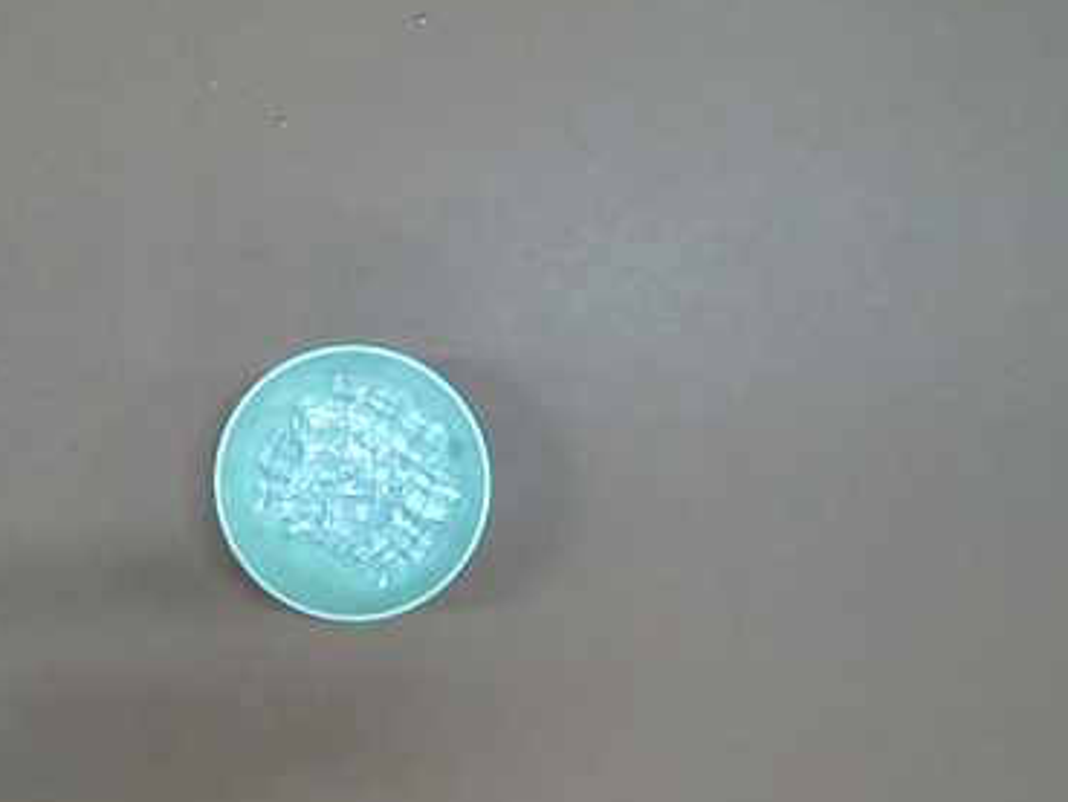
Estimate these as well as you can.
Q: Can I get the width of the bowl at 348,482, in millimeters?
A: 139 mm
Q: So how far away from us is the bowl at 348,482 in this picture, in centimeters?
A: 57.2 cm
